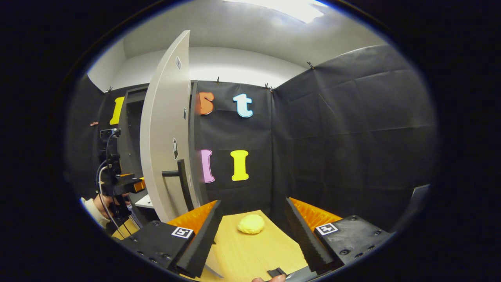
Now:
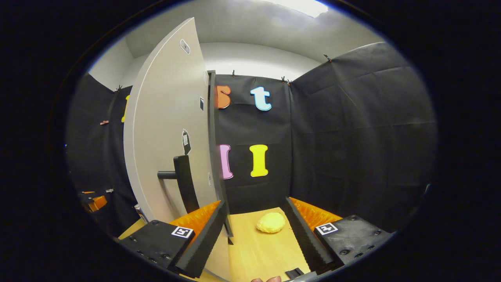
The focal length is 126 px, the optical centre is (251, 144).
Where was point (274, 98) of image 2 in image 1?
[256, 105]
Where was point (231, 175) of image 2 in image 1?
[212, 179]
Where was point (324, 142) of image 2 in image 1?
[302, 148]
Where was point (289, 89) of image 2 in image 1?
[272, 96]
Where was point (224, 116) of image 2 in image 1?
[206, 122]
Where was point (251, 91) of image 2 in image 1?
[234, 97]
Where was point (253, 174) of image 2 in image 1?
[234, 178]
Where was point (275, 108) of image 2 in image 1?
[256, 115]
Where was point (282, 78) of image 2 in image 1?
[266, 85]
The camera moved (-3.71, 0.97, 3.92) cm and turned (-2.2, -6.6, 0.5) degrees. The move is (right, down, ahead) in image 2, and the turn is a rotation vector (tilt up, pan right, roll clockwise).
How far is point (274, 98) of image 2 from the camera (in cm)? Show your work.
Same point in image 1: (256, 105)
Lens distortion: too large to triangulate
Depth by eye ≈ 104.1 cm
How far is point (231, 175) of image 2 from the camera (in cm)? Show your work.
Same point in image 1: (212, 179)
Lens distortion: too large to triangulate
Depth by eye ≈ 92.2 cm
